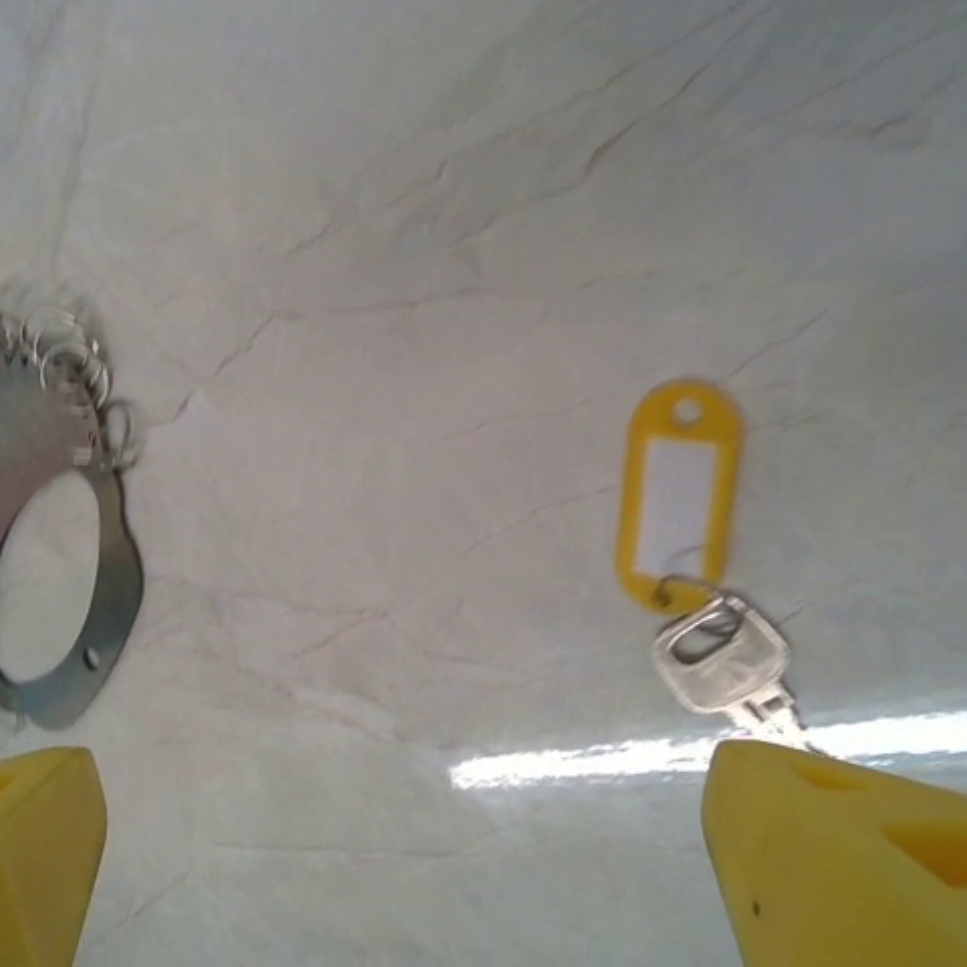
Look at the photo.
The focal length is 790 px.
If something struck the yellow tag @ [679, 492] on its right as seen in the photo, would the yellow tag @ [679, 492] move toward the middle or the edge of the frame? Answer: the middle
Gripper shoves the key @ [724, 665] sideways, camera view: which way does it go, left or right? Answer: right
